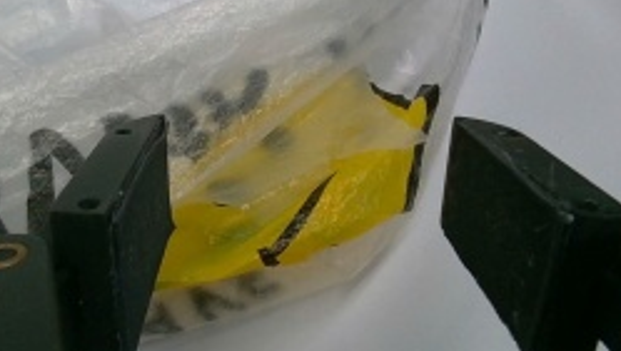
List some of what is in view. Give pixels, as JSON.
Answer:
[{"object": "bag", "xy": [101, 1]}]

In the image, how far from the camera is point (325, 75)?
15.5cm

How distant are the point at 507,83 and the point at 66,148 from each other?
0.593 ft

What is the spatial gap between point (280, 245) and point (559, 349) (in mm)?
61

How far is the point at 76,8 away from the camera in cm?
15.0

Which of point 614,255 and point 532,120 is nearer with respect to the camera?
point 614,255

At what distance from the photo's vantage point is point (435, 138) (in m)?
0.20

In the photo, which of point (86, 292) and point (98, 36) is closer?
point (86, 292)

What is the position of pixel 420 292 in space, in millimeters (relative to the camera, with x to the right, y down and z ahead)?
(34, 36, 175)

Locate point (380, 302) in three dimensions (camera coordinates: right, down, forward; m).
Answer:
(0.021, 0.038, 0.169)

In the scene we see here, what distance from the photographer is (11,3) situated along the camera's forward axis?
0.471 feet

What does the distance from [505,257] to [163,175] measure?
5.9 centimetres

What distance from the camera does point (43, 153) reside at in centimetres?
11.4

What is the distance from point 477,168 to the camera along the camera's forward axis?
0.10 metres

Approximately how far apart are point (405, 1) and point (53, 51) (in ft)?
0.36

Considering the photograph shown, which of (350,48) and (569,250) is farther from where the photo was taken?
(350,48)

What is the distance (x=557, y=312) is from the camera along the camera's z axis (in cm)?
8.2

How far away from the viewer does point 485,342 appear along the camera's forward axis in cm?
17.4
